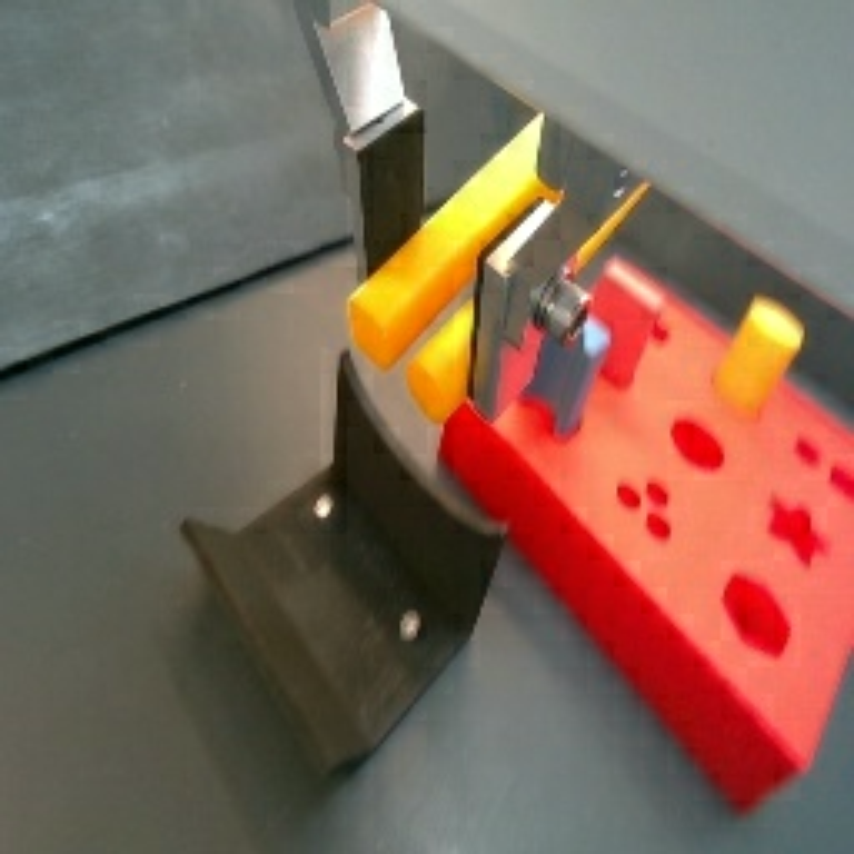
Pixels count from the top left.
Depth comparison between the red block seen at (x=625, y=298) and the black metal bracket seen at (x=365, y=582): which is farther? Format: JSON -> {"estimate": "red block"}
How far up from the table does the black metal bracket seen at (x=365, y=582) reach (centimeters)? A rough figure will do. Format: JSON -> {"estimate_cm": 6}
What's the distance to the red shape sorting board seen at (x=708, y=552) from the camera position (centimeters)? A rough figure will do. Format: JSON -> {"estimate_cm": 29}
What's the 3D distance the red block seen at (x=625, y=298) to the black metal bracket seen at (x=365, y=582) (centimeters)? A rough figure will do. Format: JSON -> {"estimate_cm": 21}
